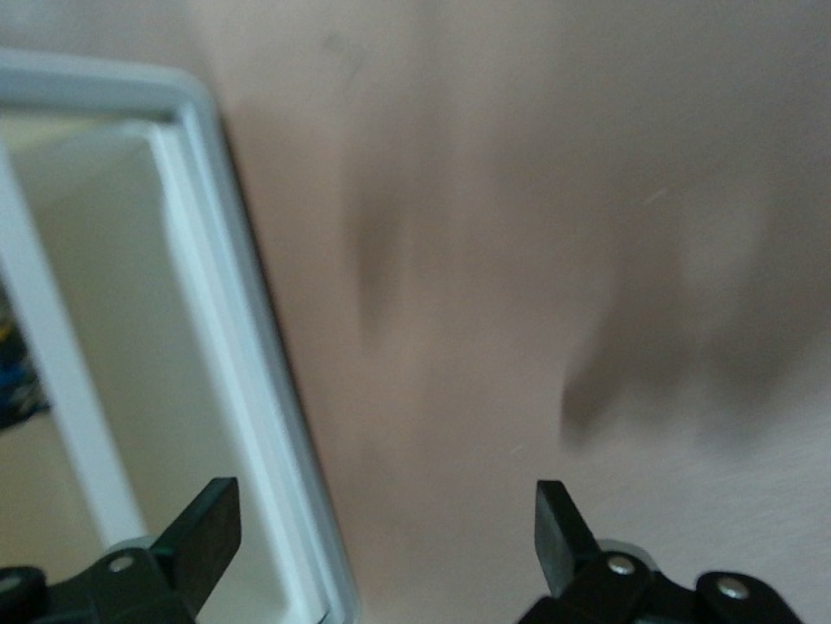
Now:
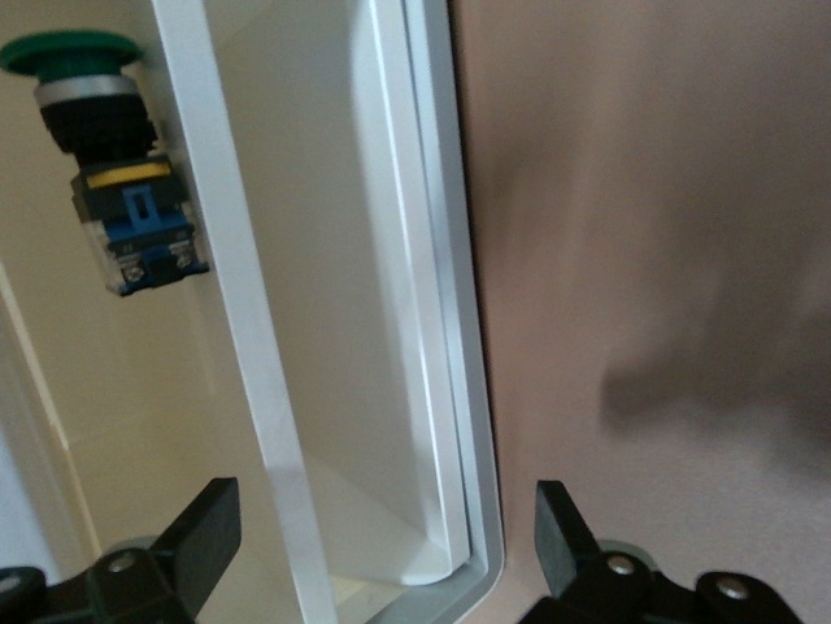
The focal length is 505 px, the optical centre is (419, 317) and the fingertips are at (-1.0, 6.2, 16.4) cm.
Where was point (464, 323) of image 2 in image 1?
[287, 424]
